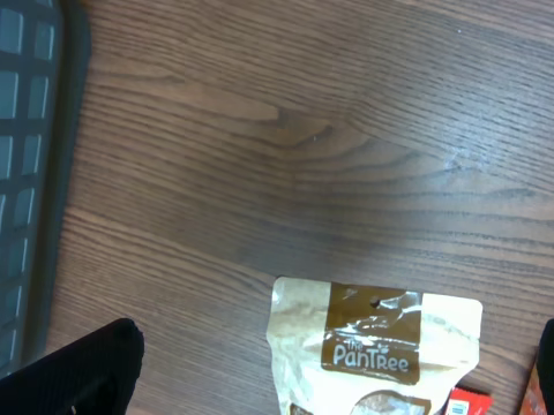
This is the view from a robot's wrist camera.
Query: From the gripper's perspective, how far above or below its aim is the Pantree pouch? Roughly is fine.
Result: 0.14 m down.
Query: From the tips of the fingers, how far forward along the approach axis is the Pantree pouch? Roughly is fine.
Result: 0.13 m.
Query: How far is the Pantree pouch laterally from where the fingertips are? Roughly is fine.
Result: 0.03 m right.
